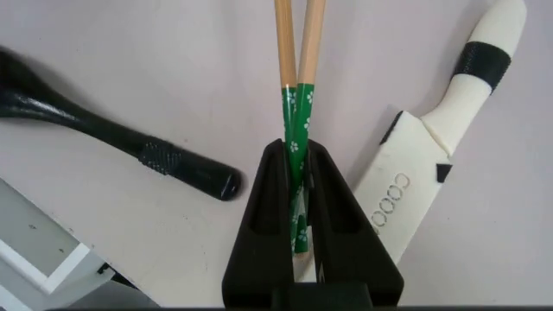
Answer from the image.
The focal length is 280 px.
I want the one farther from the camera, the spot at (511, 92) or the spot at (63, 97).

The spot at (511, 92)

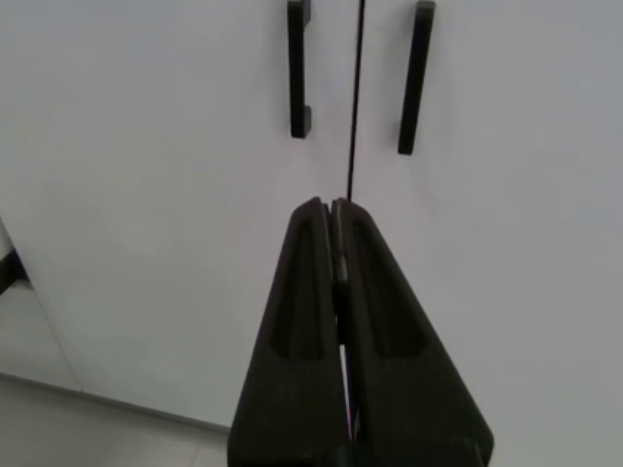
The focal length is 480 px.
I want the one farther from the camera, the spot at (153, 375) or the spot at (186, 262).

The spot at (153, 375)

